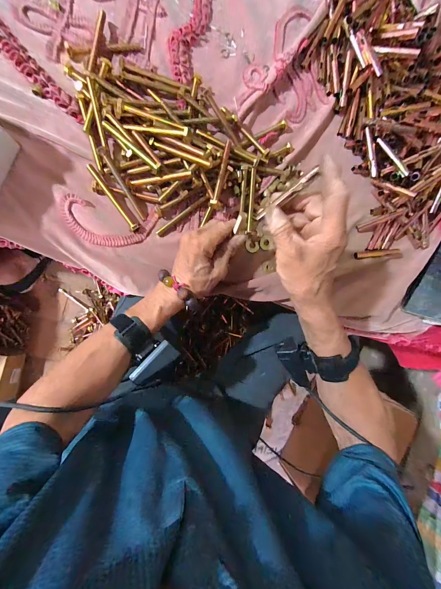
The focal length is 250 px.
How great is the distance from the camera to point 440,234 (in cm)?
45.9

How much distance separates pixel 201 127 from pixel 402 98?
33.6 centimetres

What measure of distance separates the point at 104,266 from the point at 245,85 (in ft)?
1.248

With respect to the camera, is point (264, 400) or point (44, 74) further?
point (264, 400)

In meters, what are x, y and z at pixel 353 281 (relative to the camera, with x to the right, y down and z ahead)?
(0.241, -0.023, 0.447)

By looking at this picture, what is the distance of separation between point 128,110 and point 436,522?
1.181 metres

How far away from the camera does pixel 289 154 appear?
0.418 meters

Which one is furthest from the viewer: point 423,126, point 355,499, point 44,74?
point 423,126

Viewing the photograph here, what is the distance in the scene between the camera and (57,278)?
78.9 centimetres

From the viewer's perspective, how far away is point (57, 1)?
353 mm

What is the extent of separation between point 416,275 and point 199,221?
1.313 feet

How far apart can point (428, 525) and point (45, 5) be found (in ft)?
4.554

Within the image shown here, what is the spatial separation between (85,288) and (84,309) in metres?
0.070

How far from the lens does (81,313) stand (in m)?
0.782

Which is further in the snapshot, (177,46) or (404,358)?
(404,358)

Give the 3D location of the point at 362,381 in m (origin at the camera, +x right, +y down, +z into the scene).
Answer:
(0.181, 0.111, 0.313)

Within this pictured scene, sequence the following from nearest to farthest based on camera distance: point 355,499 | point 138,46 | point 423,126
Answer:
point 355,499 < point 138,46 < point 423,126

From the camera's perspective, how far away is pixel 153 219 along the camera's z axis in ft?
1.256

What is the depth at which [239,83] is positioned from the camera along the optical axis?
410 mm

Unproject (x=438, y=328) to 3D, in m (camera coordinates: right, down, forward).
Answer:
(0.417, 0.065, 0.470)

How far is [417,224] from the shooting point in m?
0.463

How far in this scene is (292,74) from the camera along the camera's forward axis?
16.73 inches

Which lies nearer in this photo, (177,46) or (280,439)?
(177,46)
